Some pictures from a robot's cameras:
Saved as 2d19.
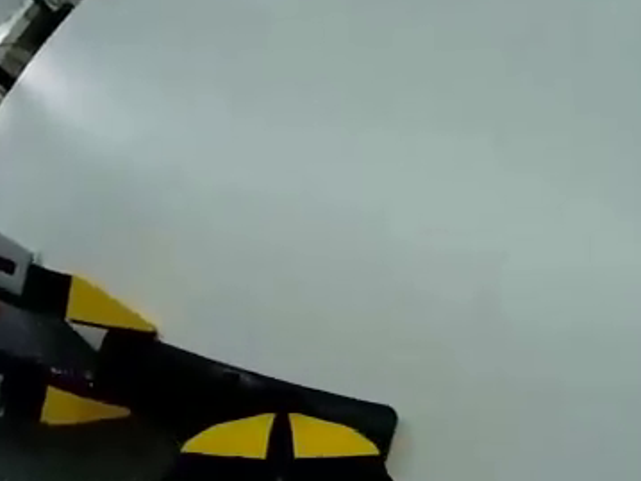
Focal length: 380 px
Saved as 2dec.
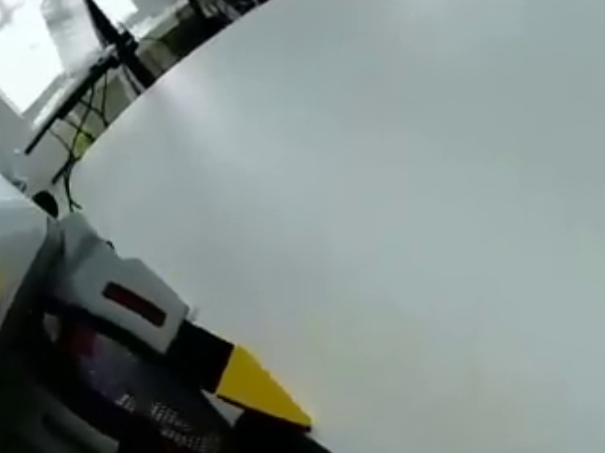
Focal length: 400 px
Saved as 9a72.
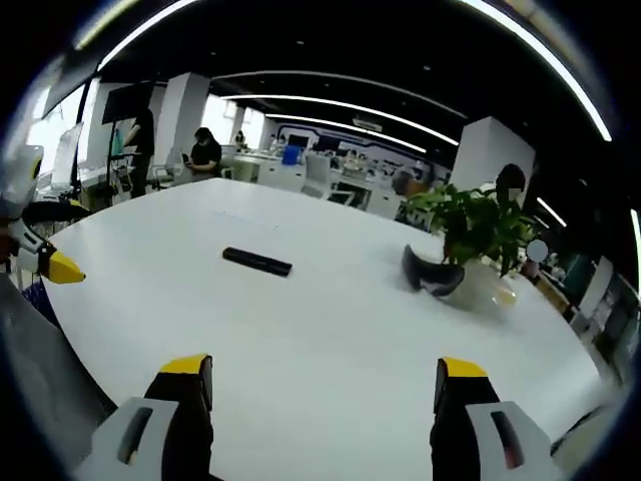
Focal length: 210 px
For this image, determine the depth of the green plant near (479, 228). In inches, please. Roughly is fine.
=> Maybe 16 inches.
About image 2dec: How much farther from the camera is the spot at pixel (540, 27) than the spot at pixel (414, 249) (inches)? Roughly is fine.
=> That's about 4 inches.
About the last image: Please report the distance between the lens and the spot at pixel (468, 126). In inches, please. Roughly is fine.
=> I'd estimate 86 inches.
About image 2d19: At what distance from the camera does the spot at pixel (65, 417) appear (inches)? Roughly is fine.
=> Close to 5 inches.
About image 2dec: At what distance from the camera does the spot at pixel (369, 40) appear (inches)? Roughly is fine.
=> 16 inches.
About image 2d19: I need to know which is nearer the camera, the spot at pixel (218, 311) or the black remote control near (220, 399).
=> The closer one is the black remote control near (220, 399).
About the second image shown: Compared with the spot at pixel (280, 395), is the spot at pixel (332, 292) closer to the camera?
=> nope
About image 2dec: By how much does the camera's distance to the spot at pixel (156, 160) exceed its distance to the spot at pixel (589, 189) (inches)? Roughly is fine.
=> The spot at pixel (156, 160) is farther by 11 inches.
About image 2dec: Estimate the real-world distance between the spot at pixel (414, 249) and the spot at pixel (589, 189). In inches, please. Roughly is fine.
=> Roughly 4 inches in a straight line.
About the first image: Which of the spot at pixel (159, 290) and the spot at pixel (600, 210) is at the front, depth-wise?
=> The spot at pixel (600, 210) is in front.
